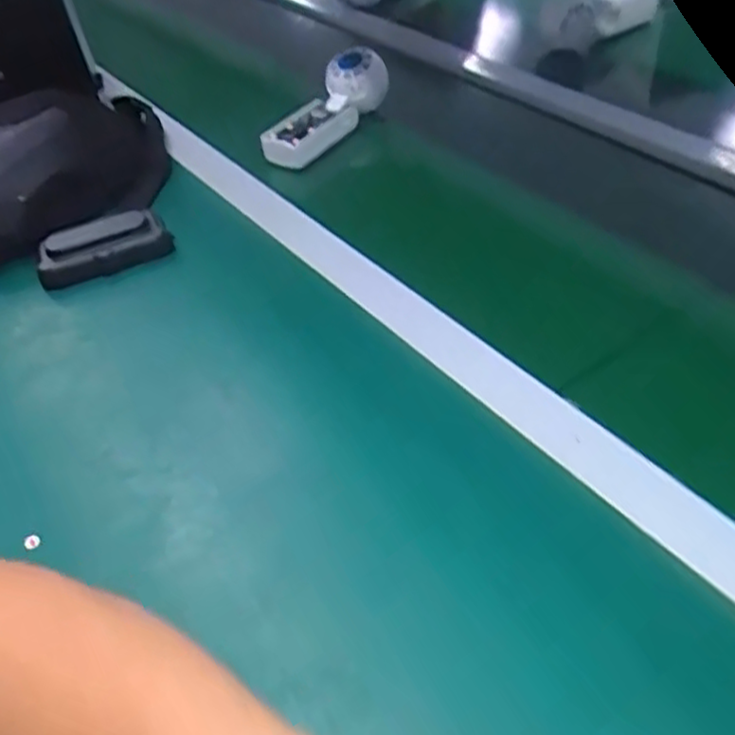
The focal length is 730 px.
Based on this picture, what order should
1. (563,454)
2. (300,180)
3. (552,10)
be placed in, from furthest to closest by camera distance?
(552,10) → (300,180) → (563,454)

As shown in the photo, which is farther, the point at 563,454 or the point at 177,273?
the point at 177,273

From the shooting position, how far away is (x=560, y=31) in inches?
34.03

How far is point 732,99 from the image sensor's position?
43.60 inches

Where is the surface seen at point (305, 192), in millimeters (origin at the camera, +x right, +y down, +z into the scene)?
(-64, -181, 760)

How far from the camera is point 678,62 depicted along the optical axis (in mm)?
1065

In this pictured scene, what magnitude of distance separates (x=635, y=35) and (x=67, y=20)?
0.67 meters

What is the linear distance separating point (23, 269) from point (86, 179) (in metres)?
0.09

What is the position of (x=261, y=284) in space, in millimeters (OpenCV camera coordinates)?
(-97, -76, 677)

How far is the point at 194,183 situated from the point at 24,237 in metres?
0.16

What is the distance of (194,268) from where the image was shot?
0.65 meters

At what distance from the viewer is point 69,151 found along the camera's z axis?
0.67 metres

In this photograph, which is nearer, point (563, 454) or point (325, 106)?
point (563, 454)

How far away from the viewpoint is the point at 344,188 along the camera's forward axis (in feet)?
2.64

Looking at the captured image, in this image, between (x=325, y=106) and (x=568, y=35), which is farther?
(x=568, y=35)

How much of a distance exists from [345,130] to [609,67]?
394 mm

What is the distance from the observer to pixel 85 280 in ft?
1.96

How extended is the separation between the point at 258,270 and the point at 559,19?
49.1 centimetres

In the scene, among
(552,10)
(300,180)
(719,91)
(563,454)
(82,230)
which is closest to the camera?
(563,454)

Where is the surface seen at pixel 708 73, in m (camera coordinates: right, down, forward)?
(0.503, -0.434, 1.085)

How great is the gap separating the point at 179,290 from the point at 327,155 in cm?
22.3

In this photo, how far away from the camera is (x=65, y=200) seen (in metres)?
0.60

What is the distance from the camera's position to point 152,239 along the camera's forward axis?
2.013 feet
